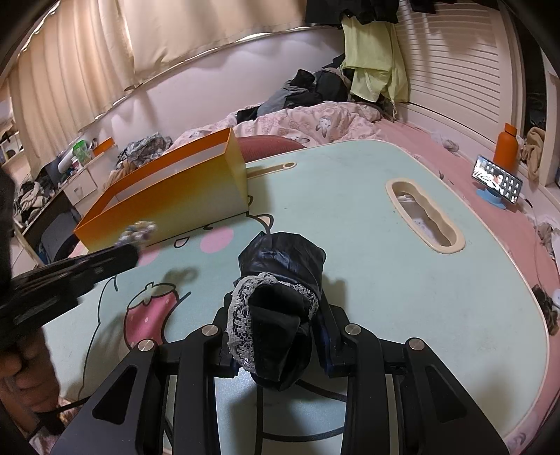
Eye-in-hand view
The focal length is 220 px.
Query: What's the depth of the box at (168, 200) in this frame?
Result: 17.9 cm.
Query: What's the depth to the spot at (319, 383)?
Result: 8.7 cm.
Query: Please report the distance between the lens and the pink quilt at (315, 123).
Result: 61.8 cm.
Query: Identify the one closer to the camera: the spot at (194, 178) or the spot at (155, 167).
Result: The spot at (194, 178).
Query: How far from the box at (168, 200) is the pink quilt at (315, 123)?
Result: 58.6 cm.
